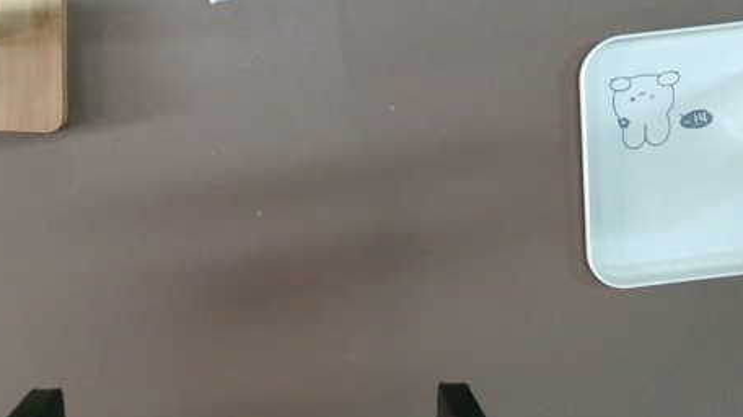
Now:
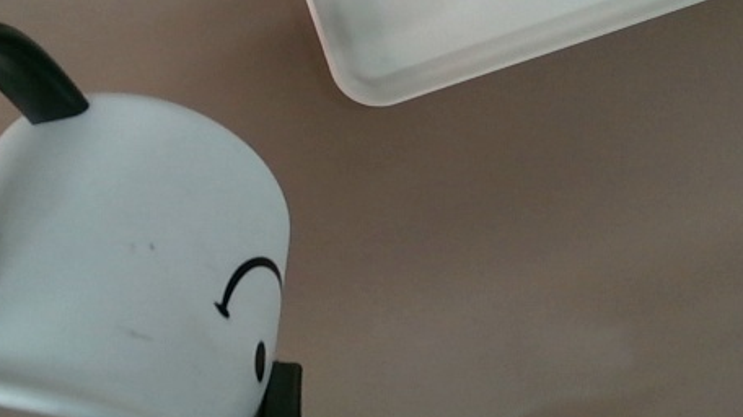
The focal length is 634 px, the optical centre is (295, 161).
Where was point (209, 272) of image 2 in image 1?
moved
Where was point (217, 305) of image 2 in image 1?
moved
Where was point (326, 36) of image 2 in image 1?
[587, 227]
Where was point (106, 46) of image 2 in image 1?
[429, 198]
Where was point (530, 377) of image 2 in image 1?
out of view
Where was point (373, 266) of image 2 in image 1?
out of view
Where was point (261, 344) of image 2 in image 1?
moved
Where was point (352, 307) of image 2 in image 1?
out of view
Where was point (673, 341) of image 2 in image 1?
out of view
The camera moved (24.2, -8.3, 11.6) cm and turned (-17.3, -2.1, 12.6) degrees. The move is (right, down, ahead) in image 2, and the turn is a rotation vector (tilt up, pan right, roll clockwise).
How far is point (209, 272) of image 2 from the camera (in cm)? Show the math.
Match in image 1: it moved, so can't triangulate
Depth by eye ≈ 13.1 cm
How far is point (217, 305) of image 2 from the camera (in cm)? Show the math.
Match in image 1: it moved, so can't triangulate
Depth by eye ≈ 13.0 cm
